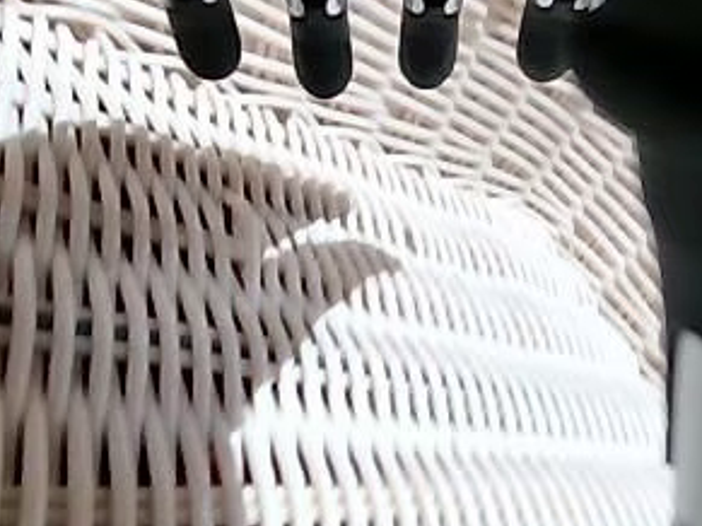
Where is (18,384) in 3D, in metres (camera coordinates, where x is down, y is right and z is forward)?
(0.017, -0.047, 0.105)

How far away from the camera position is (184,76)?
19.7 cm

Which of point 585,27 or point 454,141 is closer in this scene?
point 585,27

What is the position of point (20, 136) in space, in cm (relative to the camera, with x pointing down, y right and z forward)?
(-2.4, -6.2, 14.1)

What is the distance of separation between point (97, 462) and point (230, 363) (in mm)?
33

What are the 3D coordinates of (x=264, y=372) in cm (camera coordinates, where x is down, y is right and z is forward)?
(2.0, -1.6, 13.6)

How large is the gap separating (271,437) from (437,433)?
4.3 cm

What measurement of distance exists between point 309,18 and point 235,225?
0.159 ft

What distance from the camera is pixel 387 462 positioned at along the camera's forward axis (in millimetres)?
141

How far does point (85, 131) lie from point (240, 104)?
5.8 cm

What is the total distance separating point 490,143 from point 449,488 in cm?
14.7

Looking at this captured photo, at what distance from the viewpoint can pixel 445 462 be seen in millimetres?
150

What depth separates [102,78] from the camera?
0.172m

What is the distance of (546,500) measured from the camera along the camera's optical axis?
161 millimetres

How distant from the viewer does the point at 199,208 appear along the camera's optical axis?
0.161m

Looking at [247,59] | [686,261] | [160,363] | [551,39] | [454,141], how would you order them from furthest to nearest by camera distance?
[454,141] → [247,59] → [551,39] → [160,363] → [686,261]

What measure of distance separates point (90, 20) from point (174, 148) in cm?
4.0

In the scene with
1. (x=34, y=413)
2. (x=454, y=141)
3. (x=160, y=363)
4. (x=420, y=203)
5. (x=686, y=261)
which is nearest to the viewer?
(x=686, y=261)

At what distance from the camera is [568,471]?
0.574 feet

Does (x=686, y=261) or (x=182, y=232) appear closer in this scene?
(x=686, y=261)

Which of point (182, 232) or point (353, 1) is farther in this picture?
point (353, 1)

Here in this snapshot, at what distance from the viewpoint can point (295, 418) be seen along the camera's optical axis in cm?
13.4

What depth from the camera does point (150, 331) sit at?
4.97 inches
